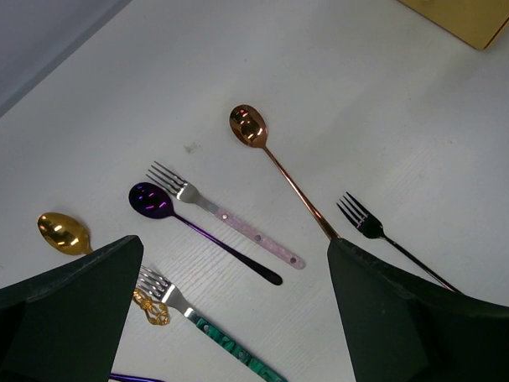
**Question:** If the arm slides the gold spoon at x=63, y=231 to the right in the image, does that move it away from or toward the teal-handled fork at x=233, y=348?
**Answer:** Toward

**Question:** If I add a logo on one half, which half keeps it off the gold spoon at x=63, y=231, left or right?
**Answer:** Right

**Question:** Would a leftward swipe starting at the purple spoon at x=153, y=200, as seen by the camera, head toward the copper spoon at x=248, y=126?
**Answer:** No

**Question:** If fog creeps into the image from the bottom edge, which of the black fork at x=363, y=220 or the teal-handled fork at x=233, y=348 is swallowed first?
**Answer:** The teal-handled fork

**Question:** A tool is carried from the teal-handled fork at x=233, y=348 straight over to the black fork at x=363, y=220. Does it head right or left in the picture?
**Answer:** Right

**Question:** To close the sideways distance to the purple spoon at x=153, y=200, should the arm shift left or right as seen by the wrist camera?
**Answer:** Left

